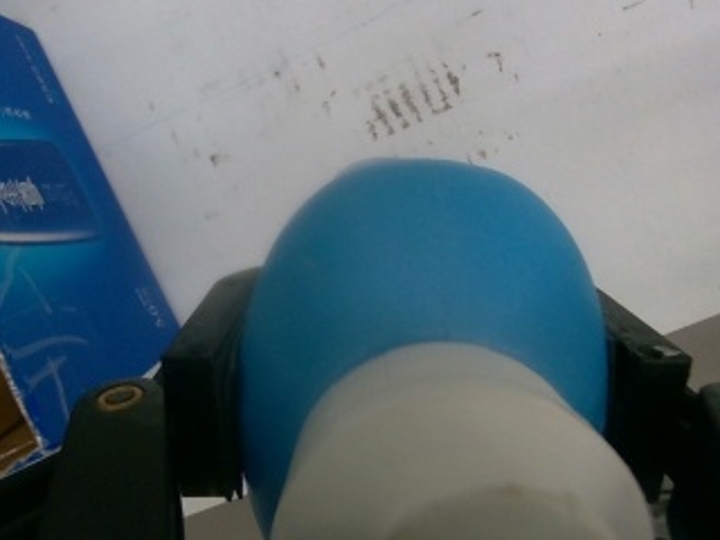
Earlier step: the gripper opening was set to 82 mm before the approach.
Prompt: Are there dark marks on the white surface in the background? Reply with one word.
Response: Yes

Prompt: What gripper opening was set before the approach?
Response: The gripper opening was set to 82 mm.

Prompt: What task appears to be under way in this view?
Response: The gripper seems to be grasping a blue, bottle-like object with a whitish top.

Prompt: Which is the more faraway one, the bottle at (424,304) or point (511,163)?
Response: point (511,163)

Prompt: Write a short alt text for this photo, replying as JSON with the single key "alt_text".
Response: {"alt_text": "A rounded blue object with a whitish top between two black gripper jaws, over a white surface with dark smudges, with a blue box at the left."}

